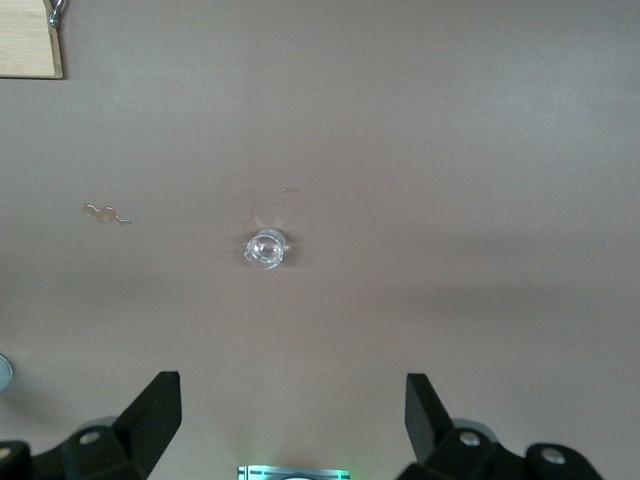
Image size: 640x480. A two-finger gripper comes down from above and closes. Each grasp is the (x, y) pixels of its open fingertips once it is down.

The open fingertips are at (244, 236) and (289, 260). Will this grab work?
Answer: Yes

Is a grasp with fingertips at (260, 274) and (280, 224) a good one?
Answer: Yes

